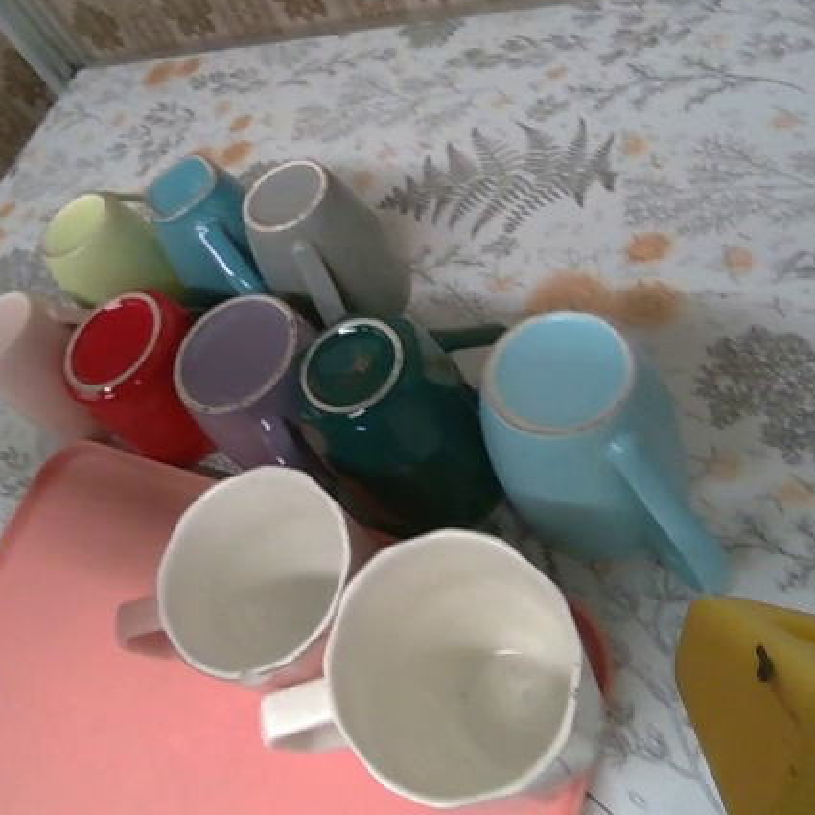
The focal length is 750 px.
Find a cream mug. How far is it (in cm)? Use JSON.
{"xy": [263, 555], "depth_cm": 33.7}
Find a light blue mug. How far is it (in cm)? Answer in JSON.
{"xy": [580, 417], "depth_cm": 27.3}
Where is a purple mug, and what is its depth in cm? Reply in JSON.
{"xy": [234, 372], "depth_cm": 38.5}
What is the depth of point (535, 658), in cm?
31.6
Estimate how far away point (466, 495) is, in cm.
35.2
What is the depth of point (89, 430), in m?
0.511
